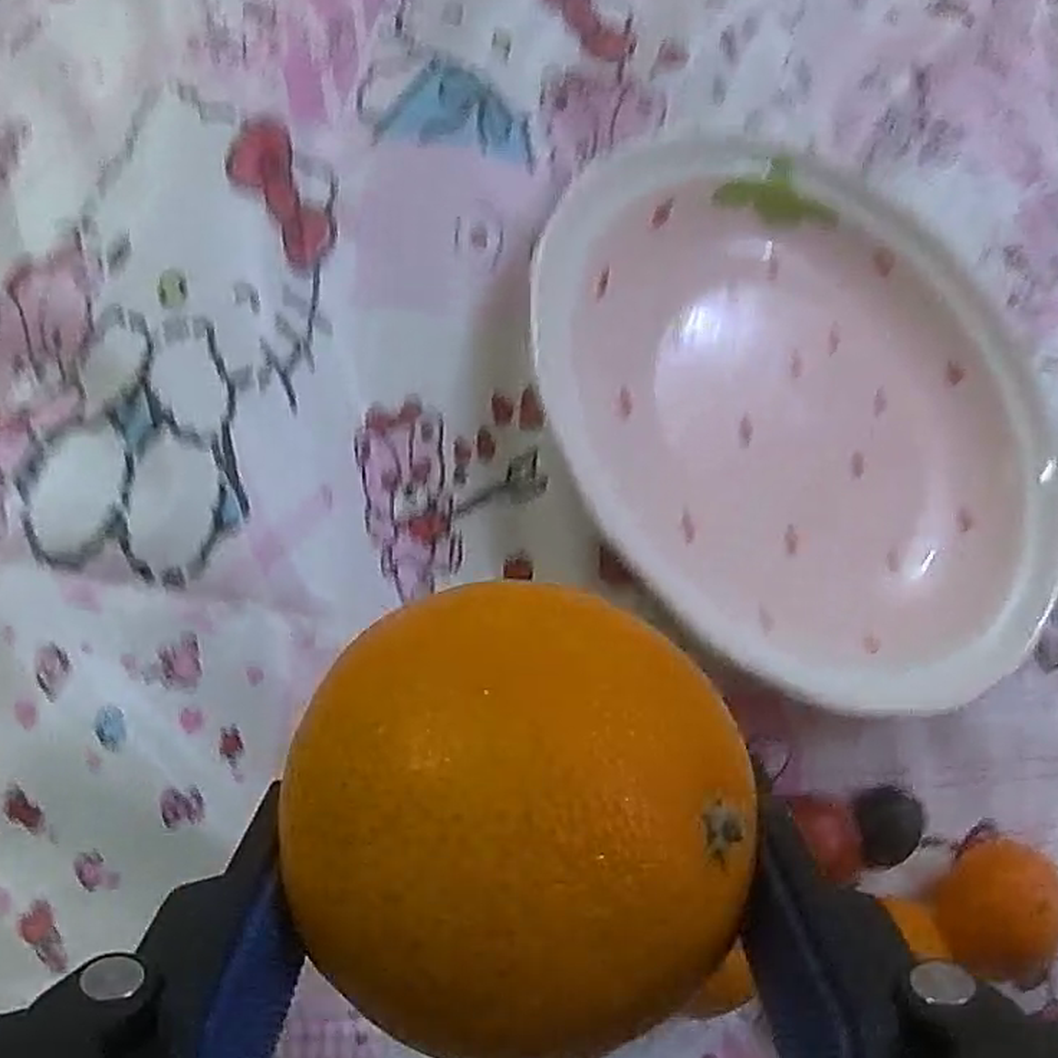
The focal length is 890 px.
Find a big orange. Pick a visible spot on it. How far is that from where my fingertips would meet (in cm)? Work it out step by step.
Where the fingertips would meet: pixel (521, 816), depth ≈ 13.1 cm
Big orange: pixel (515, 801), depth ≈ 8.8 cm
Forward = object depth − fingertip depth = 8.8 − 13.1 = -4.3 cm
Right of the fingertips ≈ -0.1 cm
Down from the fingertips ≈ -1.3 cm
Straight-line distance = √(forward² + right² + down²) = √((-4.3)² + (-0.1)² + (-1.3)²) = 4.5 cm
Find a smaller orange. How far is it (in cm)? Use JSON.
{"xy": [1002, 904], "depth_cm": 21.3}
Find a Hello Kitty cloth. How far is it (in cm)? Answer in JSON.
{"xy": [131, 373], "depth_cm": 19.0}
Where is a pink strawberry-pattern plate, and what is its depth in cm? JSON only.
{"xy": [794, 411], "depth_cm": 27.5}
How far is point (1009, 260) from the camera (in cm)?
32.6
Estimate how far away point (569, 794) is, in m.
0.09
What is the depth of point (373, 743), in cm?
9.3
